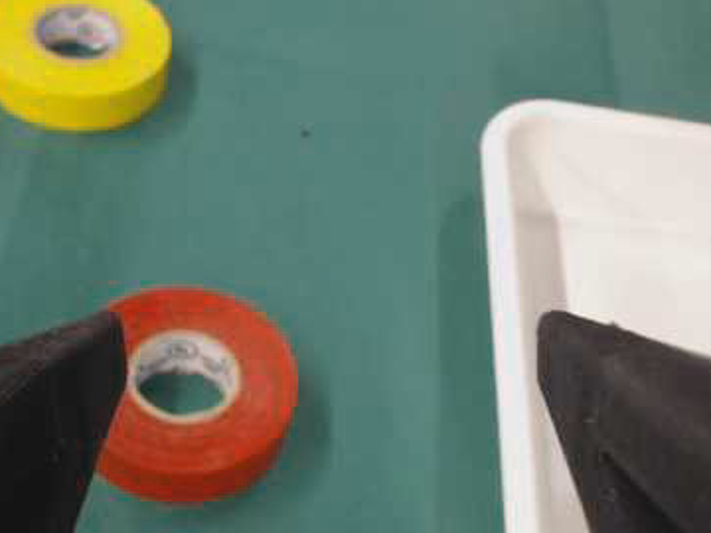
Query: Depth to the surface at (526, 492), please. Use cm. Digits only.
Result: 37.3
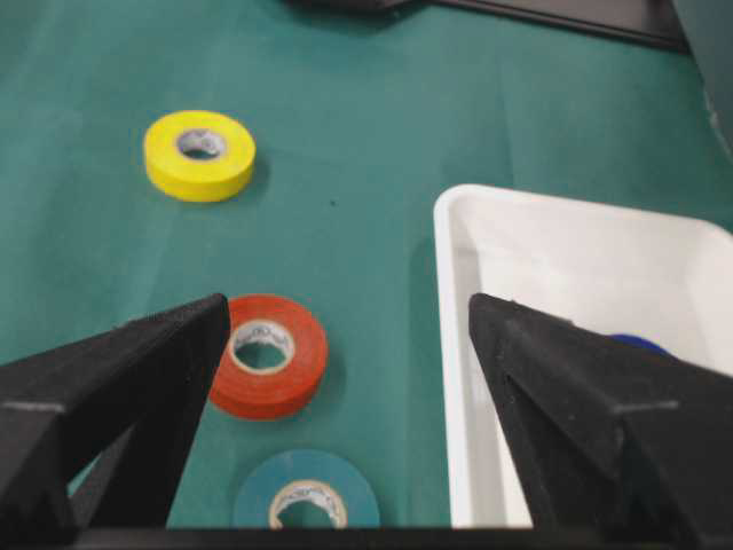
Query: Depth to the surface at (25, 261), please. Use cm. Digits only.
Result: 42.1
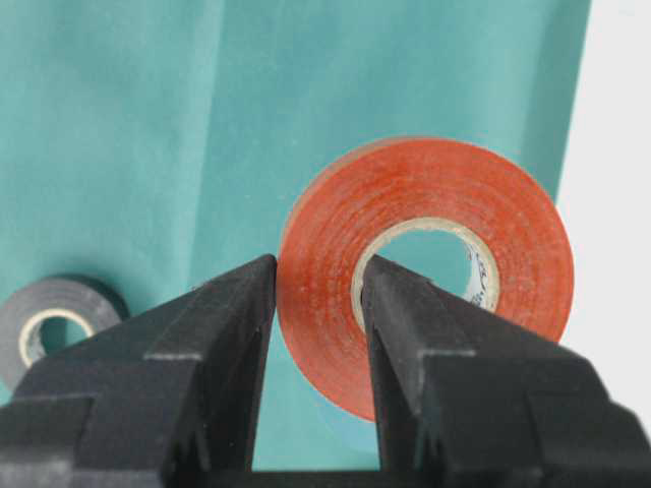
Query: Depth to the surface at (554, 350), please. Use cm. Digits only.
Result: 9.0
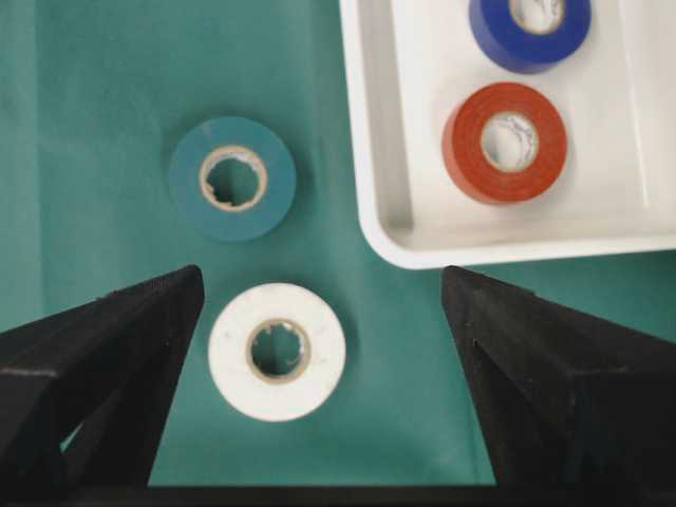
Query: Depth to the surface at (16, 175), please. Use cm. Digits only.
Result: 37.4
